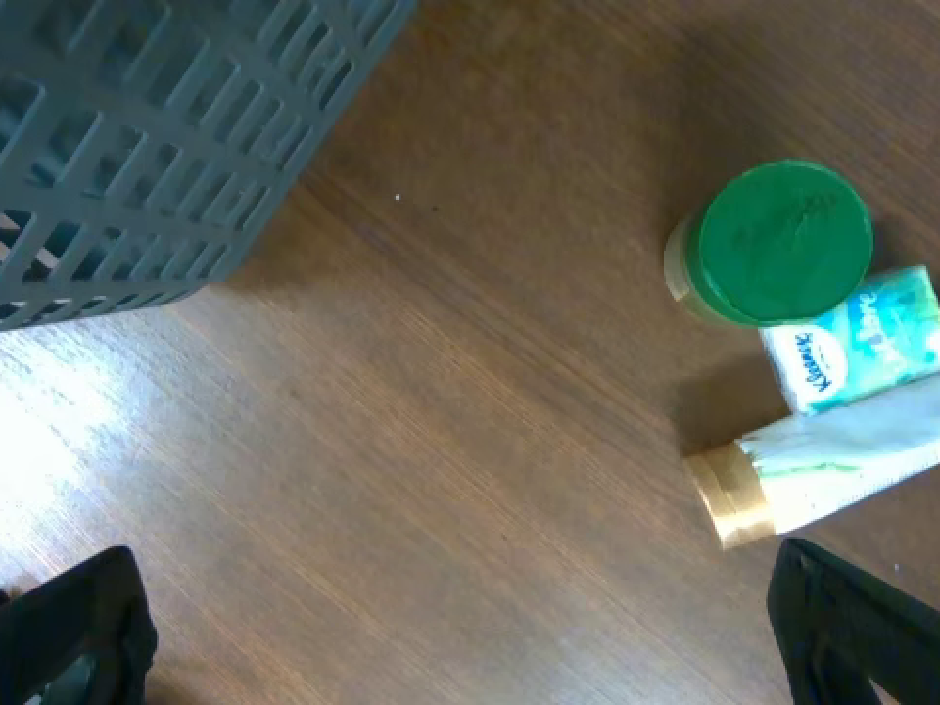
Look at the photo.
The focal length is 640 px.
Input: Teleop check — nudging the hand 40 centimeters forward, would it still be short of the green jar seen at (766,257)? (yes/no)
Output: No.
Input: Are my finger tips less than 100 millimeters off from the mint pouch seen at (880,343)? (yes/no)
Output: No.
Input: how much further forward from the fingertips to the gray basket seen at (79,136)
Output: The forward offset of the gray basket seen at (79,136) from the gripper's fingertips along the tool axis is 121 millimeters.
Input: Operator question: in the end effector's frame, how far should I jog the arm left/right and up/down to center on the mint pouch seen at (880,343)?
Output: The in-plane displacement from the gripper axis to the mint pouch seen at (880,343) amounts to 196 millimeters right and 54 millimeters down.
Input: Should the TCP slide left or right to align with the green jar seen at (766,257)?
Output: The lateral correction needed for the green jar seen at (766,257) is to the right.
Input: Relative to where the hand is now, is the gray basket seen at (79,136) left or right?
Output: The side of the gripper that the gray basket seen at (79,136) is on is the left.
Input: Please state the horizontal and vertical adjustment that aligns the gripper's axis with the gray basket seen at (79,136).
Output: The sideways and vertical offset from the gripper's axis to the gray basket seen at (79,136) is 111 millimeters left and 48 millimeters up.
